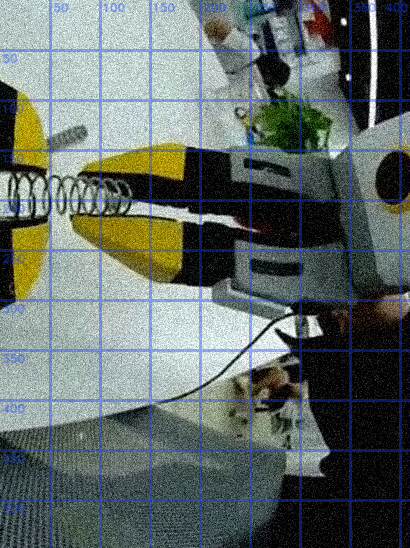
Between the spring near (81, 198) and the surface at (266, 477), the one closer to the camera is the spring near (81, 198).
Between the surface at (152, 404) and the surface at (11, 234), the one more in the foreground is the surface at (11, 234).
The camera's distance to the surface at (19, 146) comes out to 7.5 centimetres.
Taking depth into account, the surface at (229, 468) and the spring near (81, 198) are 29.5 centimetres apart.
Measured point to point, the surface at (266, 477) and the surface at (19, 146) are 33.6 centimetres apart.
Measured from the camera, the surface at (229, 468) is 29.4 centimetres away.
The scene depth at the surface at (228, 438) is 34.6 centimetres.
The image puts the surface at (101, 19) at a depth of 35.2 centimetres.
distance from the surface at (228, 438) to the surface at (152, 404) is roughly 10.5 centimetres
